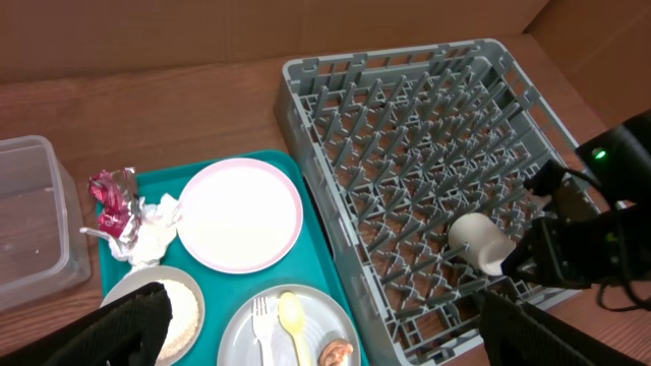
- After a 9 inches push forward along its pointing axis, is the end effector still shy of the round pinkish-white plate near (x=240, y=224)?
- Yes
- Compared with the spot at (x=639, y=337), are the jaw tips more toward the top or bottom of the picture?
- Top
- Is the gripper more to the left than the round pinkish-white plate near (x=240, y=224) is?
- No
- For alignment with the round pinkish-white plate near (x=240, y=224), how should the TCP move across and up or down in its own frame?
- 5.2 inches left and 8.1 inches down
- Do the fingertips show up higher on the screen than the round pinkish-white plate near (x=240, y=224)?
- No
